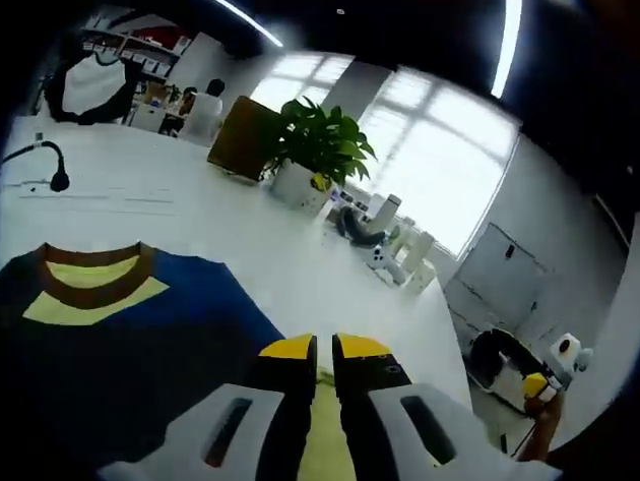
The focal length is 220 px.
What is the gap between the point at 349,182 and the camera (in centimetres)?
235.1

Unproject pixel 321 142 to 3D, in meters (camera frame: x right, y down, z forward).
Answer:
(0.003, -0.300, 0.612)

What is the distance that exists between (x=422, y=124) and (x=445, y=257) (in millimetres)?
1465

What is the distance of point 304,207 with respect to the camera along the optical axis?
69.1cm

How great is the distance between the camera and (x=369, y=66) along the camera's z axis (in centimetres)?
210.3

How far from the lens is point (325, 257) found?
0.447 m

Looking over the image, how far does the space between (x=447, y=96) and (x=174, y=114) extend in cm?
327.2

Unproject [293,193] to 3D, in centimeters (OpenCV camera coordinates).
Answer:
(-8.7, -15.0, 67.6)

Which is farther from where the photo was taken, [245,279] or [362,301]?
[362,301]

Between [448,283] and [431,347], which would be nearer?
[431,347]

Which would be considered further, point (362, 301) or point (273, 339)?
point (362, 301)

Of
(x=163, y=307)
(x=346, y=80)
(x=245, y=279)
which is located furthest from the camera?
(x=346, y=80)

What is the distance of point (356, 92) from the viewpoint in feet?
7.274

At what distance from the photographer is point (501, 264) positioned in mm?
1326

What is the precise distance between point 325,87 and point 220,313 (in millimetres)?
3206

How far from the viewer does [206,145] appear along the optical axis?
79.77 inches

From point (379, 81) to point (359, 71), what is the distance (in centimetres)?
38.0

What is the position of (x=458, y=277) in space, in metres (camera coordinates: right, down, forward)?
(1.190, 0.318, 1.543)

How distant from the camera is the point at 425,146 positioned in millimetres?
1928

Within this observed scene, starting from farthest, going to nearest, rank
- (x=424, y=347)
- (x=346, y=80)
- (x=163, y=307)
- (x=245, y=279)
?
(x=346, y=80) → (x=424, y=347) → (x=245, y=279) → (x=163, y=307)

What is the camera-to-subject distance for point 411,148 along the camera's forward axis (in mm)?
2003

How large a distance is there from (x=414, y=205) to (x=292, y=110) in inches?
70.20

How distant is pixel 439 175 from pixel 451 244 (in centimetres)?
71.9
